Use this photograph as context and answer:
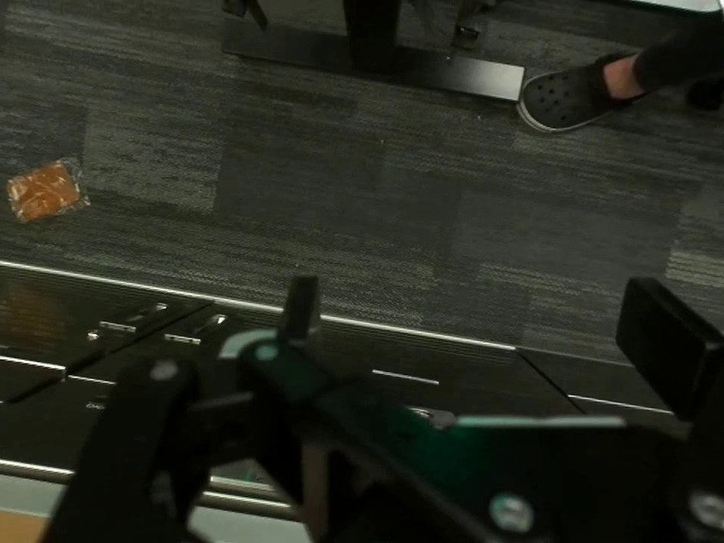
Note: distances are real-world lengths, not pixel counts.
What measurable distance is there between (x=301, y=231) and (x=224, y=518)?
1023 millimetres

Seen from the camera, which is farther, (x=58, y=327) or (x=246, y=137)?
(x=246, y=137)

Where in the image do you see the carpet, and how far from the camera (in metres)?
(339, 189), 1.344 metres

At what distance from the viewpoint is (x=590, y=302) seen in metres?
1.33

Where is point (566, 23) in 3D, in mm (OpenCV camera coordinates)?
(476, -580, 1283)

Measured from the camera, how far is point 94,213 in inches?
53.95

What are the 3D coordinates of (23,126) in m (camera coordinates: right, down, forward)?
(-0.823, -0.353, 1.365)

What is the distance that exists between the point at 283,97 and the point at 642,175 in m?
0.88

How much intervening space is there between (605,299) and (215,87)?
107.5 cm

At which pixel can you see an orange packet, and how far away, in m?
(44, 191), 1.369 m

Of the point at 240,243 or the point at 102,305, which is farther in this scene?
the point at 240,243

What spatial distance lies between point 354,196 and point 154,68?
571 mm

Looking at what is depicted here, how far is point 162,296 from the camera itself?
1.22 meters

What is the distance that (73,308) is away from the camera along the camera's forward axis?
0.91 meters

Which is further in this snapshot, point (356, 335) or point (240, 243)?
point (240, 243)

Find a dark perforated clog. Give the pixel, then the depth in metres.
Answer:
[561,98], 1.233 metres

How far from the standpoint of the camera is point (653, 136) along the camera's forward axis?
1.30 metres

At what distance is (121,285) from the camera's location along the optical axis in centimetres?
125.7

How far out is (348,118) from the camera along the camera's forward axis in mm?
1330

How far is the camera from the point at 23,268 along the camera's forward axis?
1.25 m
